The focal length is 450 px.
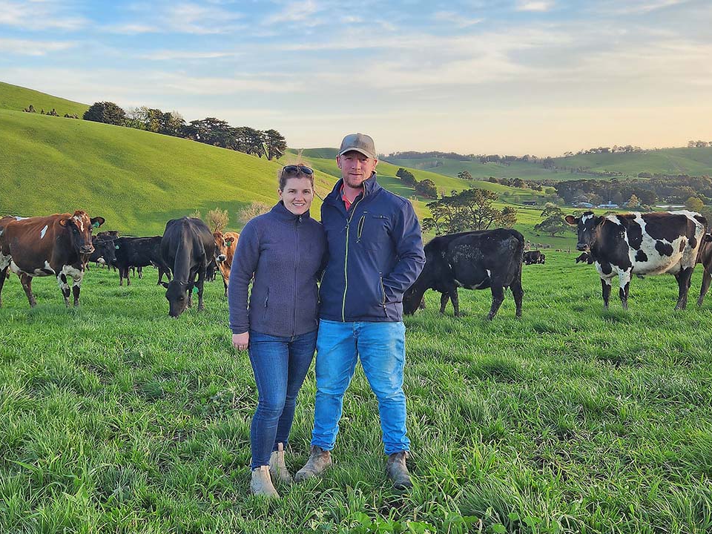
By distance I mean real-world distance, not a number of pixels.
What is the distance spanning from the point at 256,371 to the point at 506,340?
18.2 feet

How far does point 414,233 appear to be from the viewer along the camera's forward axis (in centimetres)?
378

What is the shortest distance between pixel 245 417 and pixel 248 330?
1.68 m

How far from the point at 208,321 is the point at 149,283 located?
1091cm

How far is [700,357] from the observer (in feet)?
20.6

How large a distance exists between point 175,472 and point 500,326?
6907 millimetres

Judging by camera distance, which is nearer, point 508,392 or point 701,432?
point 701,432

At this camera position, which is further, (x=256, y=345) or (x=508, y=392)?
(x=508, y=392)

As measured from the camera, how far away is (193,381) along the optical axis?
18.8 feet

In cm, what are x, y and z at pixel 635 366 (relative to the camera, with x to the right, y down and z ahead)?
(382, 136, 625)

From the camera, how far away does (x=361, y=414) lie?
4759 millimetres

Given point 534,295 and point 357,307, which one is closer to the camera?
point 357,307

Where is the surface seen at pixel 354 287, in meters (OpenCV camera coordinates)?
(-0.01, 0.16, 3.57)

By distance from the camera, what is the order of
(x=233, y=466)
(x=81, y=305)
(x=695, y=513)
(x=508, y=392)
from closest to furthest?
(x=695, y=513) → (x=233, y=466) → (x=508, y=392) → (x=81, y=305)

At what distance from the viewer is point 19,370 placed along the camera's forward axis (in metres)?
5.54

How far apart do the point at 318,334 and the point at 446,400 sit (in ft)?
6.89

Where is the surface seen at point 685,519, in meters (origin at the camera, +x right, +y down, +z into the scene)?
(2.17, 1.66, 3.02)

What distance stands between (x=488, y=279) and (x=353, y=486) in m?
7.87

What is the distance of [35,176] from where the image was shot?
59907mm

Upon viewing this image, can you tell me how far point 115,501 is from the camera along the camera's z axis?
3.34 m

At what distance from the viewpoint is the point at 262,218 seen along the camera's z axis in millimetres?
3559

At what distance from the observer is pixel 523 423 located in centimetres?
457

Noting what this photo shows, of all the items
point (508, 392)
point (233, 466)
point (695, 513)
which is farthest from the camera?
point (508, 392)
